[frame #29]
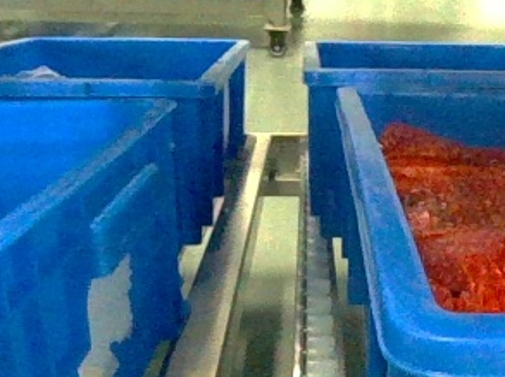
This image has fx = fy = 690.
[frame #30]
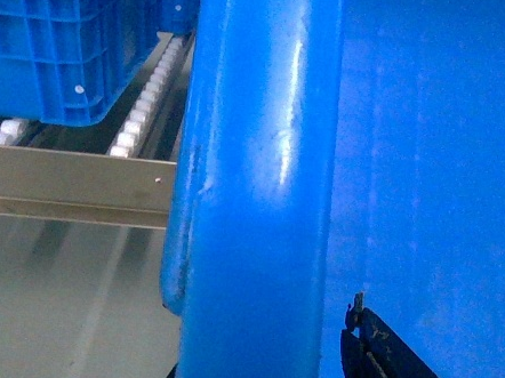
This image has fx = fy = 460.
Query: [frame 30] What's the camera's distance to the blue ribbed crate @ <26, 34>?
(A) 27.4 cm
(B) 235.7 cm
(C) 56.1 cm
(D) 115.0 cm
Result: C
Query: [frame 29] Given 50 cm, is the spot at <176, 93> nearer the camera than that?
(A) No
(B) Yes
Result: A
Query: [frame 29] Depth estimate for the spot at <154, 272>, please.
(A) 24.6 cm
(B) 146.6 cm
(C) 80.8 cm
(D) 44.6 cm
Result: D
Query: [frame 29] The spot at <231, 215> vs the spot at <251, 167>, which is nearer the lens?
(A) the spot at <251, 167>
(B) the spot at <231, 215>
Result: B
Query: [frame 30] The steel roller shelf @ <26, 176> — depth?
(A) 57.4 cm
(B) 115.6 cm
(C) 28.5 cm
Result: A
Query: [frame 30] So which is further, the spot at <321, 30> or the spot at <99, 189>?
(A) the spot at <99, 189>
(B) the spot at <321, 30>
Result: A
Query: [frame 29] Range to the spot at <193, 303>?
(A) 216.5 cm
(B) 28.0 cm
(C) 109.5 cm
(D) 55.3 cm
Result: D
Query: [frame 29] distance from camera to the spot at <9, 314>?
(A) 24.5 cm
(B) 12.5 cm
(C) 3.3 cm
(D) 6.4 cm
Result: A
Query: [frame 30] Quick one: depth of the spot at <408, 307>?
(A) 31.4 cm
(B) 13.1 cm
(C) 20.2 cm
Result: C
